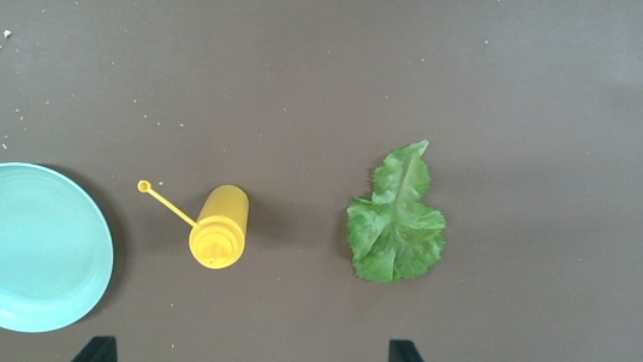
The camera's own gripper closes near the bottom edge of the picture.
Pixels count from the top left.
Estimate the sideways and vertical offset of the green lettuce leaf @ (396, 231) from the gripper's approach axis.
13.8 cm to the right, 4.1 cm down.
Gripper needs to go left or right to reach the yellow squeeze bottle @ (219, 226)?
Left.
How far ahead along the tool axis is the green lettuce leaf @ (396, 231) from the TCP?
~36.5 cm.
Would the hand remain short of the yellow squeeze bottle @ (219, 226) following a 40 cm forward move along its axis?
Nope.
